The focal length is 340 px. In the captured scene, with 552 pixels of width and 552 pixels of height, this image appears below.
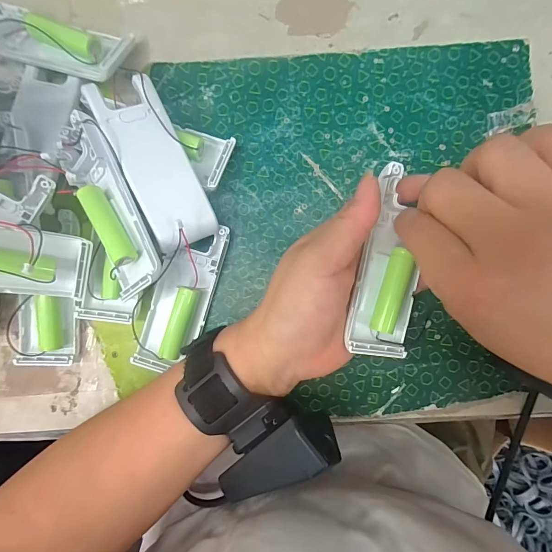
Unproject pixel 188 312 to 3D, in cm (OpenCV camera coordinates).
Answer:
(-5.7, 2.5, 22.5)

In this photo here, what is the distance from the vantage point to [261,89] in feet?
0.77

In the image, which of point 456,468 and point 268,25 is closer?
point 268,25

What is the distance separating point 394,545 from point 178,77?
0.31 metres

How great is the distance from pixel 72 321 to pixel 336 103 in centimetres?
23.6

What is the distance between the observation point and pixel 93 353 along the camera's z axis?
0.24m

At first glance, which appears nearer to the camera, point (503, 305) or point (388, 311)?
point (503, 305)

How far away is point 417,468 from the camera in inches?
10.24

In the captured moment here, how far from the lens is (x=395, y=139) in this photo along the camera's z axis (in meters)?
0.23

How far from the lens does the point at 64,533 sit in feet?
0.58

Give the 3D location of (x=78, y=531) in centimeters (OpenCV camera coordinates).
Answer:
(-10.5, 13.8, 17.8)

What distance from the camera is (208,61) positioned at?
0.773 ft

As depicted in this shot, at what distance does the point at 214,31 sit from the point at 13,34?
130mm

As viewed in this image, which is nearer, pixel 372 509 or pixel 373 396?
pixel 372 509

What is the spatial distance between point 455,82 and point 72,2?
10.56 inches

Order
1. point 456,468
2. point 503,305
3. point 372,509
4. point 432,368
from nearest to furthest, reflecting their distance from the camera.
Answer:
point 503,305
point 372,509
point 432,368
point 456,468

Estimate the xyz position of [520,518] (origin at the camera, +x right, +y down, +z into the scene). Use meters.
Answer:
(0.622, 0.617, 0.798)

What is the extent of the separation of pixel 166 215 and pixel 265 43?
0.14m

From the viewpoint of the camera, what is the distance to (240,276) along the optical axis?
23.5 cm

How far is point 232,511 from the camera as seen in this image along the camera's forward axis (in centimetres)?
21.6

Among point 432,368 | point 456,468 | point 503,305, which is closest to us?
point 503,305

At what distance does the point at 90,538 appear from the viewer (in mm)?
179

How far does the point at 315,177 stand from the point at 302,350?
0.399ft
